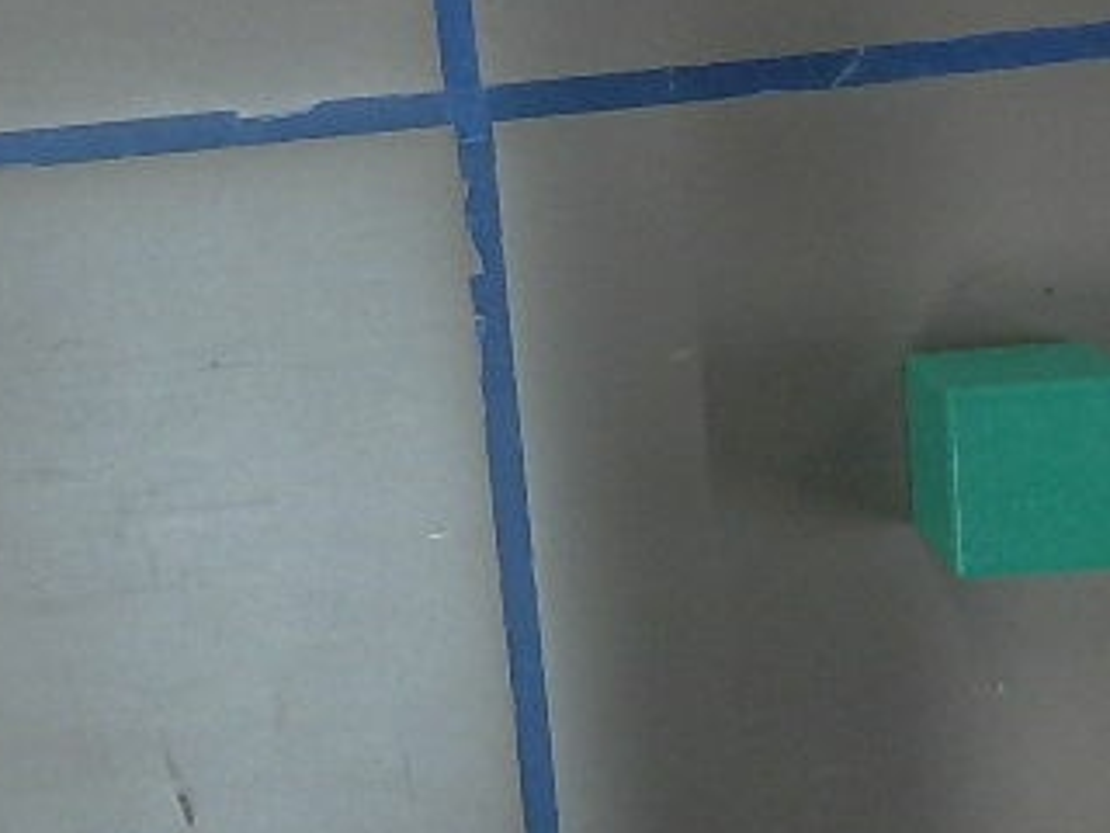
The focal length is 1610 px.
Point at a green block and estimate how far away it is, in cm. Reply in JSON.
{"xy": [1031, 435], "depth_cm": 39.7}
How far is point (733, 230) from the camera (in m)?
0.44
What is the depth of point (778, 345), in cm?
44.4
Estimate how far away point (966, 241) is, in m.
0.44
